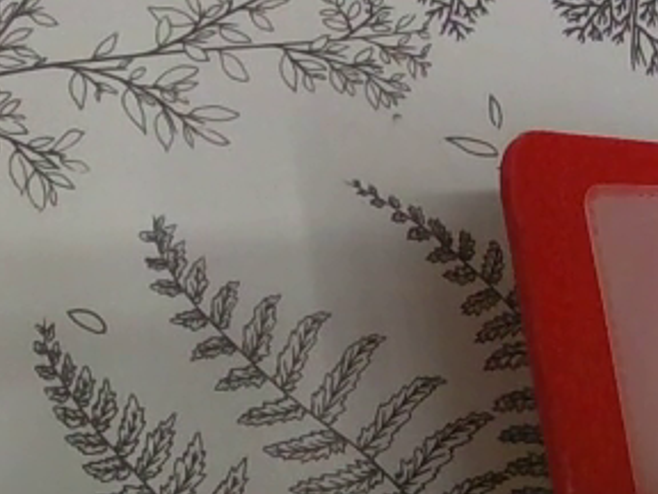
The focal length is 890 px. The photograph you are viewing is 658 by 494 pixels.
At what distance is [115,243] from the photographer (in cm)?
11.5

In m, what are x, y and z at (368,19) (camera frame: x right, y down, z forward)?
(0.006, -0.034, 0.131)

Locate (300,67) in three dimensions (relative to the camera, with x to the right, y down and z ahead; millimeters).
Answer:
(-4, -26, 127)

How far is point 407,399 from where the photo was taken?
120mm

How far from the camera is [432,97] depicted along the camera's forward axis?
0.430 feet

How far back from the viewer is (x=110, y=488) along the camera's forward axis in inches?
4.28

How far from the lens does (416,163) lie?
128mm

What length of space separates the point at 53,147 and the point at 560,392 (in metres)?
0.07

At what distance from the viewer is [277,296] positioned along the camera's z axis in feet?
0.39

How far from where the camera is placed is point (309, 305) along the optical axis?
0.12m

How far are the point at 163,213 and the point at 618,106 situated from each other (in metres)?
0.07

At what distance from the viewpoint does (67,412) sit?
10.9 cm

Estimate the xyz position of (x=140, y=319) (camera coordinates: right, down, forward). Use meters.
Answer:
(-0.024, 0.009, 0.114)

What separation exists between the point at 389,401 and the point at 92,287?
0.04 meters

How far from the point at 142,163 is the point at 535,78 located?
60mm

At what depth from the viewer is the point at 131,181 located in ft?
0.39
